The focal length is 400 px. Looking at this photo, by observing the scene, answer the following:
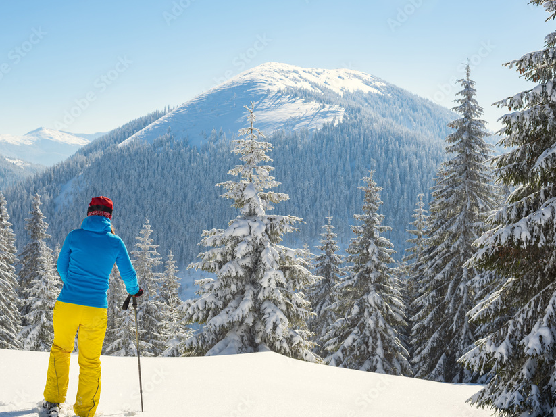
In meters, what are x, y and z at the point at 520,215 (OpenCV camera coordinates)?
(4.02, 0.12, 6.63)

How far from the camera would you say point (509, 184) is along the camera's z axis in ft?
22.6

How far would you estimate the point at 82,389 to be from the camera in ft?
13.1

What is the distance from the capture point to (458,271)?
17.1m

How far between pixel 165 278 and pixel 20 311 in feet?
33.4

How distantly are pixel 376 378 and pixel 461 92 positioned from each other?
14.6 m

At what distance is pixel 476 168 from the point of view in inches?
685

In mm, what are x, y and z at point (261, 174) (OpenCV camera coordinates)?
(-572, -1181, 13812)

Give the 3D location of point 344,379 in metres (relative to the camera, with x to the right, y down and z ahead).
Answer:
(1.19, 3.09, 7.18)

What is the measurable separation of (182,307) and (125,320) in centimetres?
1591

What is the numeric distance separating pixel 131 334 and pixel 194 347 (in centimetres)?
1512

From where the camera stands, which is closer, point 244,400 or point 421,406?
point 244,400

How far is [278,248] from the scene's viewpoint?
1354 cm

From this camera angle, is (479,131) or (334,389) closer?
(334,389)

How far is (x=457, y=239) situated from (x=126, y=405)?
53.0ft

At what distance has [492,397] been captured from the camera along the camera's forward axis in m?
6.13

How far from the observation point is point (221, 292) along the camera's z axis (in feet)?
42.2

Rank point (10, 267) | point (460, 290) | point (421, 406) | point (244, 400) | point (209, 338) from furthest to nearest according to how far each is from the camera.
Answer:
point (10, 267), point (460, 290), point (209, 338), point (421, 406), point (244, 400)

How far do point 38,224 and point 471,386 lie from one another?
87.4 ft

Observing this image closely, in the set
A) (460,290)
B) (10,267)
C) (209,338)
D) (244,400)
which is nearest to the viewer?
(244,400)

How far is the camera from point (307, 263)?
538 inches

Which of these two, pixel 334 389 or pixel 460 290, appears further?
pixel 460 290

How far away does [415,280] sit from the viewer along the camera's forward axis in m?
23.3
